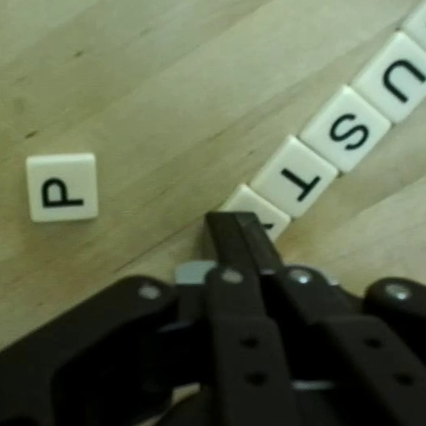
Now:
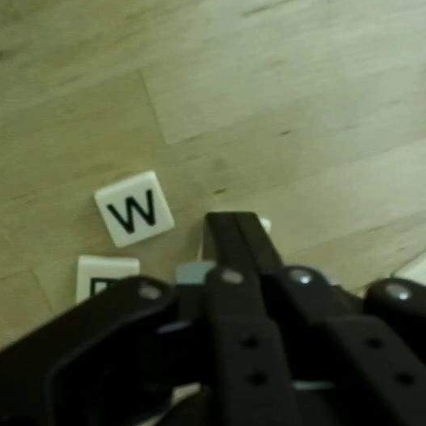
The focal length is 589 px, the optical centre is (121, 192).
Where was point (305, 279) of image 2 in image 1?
on the gripper
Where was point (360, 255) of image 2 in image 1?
[209, 169]
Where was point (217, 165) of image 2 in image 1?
[18, 106]
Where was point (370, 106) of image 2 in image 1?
[161, 2]
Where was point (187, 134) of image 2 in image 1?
out of view
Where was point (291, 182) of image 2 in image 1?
[105, 107]
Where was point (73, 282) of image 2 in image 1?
out of view
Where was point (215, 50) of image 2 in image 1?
out of view
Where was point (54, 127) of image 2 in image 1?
out of view
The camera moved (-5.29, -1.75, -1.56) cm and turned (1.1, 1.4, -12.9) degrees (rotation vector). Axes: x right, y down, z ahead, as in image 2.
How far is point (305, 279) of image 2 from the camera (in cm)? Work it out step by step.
Match in image 1: it moves with the camera, so can't triangulate
Depth by eye ≈ 12.6 cm
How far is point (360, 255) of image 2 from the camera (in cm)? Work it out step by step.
Match in image 1: (209, 169)
Lens distortion: small
Without the rotation = (209, 169) rotated by (-1.1, -1.4, 12.9) degrees = (196, 199)
Disparity in x = 196 - 360 = -164 px
Pixels from centre = 196 - 121 = 75 px
Depth = (focal length · move right - pixels from centre · move ahead) / disparity = (589 · (-5.29) - 75 · (-1.56)) / (-164) = (-3115.81 - (-117)) / (-164) = -2998.81 / (-164) = 18.3 cm
